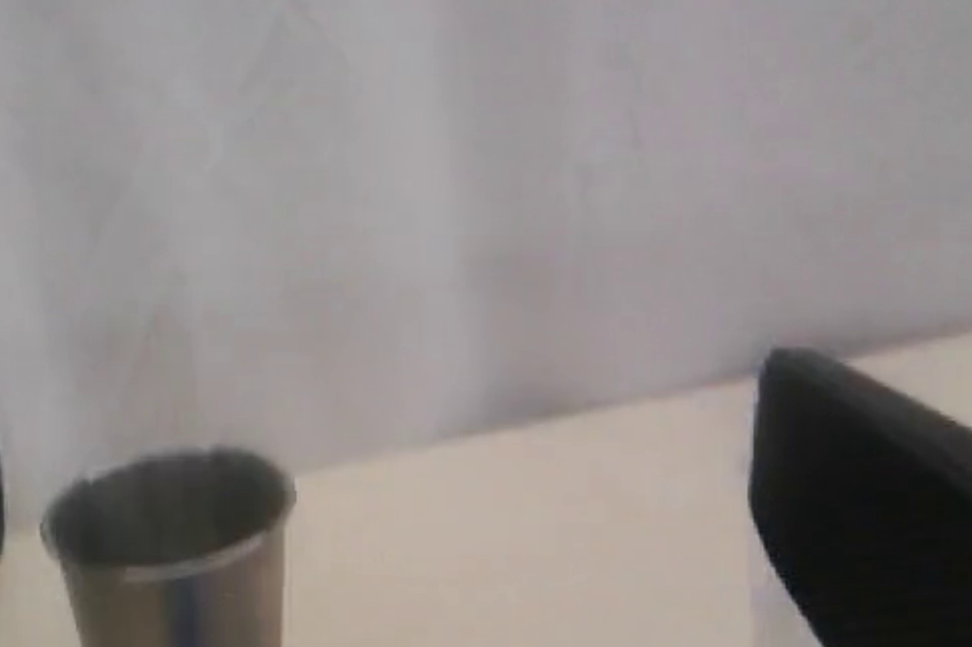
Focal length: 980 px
<question>In the end effector frame, what up/down move lines me up with the cup?</question>
<answer>18.4 cm down.</answer>
<question>What distance along the pointing axis separates the jaws from the cup?</question>
<answer>21.9 cm.</answer>
<question>Give me the side offset to the cup, measured from the fingertips.</question>
<answer>7.8 cm left.</answer>
